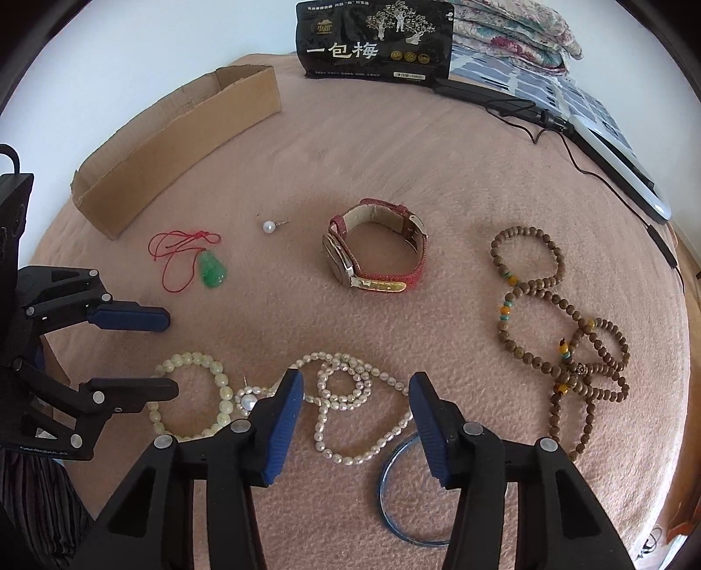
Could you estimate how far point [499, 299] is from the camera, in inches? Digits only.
5.8

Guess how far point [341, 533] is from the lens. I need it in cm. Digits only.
9.8

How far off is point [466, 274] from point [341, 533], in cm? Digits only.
16.3

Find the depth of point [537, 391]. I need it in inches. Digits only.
4.8

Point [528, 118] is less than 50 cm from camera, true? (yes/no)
yes

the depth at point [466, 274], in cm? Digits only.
15.5

